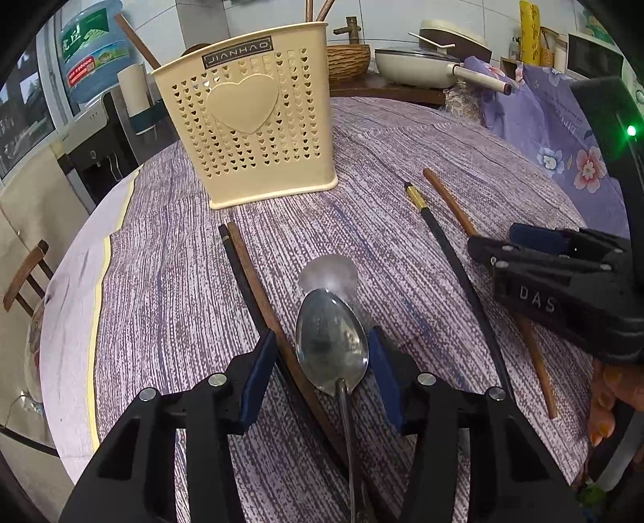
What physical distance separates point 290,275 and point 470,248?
12.8 centimetres

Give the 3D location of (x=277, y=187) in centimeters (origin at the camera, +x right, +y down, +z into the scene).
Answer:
(-4.3, -7.8, 22.1)

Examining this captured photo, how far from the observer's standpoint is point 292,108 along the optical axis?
0.529 ft

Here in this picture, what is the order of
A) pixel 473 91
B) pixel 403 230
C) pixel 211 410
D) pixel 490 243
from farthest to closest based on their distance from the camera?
pixel 473 91
pixel 403 230
pixel 490 243
pixel 211 410

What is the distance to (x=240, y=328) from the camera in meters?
0.14

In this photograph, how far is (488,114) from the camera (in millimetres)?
493

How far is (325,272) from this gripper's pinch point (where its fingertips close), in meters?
0.04

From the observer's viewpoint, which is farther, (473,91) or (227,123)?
(473,91)

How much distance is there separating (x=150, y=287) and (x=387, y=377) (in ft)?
0.63

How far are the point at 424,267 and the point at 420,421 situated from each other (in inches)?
4.56

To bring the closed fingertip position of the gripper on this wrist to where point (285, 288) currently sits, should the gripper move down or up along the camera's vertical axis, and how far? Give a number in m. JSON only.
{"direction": "up", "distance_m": 0.023}

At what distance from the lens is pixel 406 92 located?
553 mm

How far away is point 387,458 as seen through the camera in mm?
89

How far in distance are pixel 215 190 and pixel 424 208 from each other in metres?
0.19

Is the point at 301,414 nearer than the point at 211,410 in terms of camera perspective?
No

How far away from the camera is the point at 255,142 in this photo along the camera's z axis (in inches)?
7.10

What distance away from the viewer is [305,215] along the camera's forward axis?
0.664 ft

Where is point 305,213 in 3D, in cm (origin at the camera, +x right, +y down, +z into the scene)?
(-1.5, -4.7, 20.4)

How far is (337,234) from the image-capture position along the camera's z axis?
0.18 metres

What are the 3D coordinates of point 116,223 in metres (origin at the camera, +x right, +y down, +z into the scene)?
(-0.299, -0.068, 0.259)

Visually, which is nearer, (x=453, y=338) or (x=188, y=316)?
(x=453, y=338)

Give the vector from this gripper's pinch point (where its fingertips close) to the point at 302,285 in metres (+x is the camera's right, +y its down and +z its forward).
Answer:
(-0.013, -0.025, 0.024)

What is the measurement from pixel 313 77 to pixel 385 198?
0.396 feet

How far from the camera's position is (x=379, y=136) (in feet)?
0.97

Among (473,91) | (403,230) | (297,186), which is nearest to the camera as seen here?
(403,230)

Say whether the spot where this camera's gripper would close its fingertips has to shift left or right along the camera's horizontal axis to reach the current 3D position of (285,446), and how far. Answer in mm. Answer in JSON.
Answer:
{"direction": "left", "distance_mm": 18}

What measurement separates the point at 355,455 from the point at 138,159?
2.906ft
